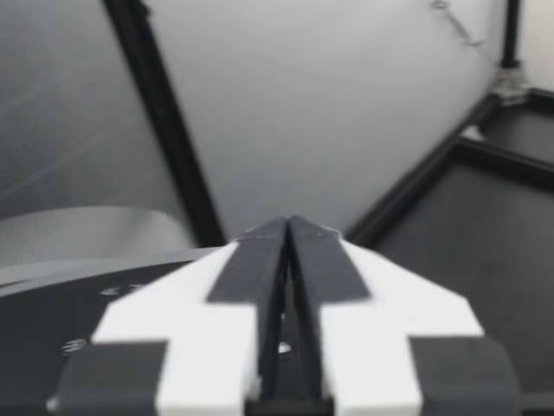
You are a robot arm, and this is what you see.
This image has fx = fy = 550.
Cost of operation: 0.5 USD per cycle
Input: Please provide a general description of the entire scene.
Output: The view shows a pair of gripper fingers with a black-and-white pattern extending in from the bottom edge. Behind them are dark surfaces, black bars that appear to form a frame, and a large plain panel. No item is visibly being held, and parts of the background are blurred.
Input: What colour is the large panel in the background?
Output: The large panel in the background is grey.
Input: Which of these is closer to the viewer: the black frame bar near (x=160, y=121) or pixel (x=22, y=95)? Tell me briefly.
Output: The nearer one is pixel (x=22, y=95).
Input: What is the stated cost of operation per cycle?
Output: The stated cost of operation is 0.5 USD per cycle.
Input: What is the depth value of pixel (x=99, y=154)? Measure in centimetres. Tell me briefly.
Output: Roughly 38.8 centimeters from the viewpoint.
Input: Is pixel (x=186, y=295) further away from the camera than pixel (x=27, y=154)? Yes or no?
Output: No
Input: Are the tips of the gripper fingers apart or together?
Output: Together, or very nearly so.
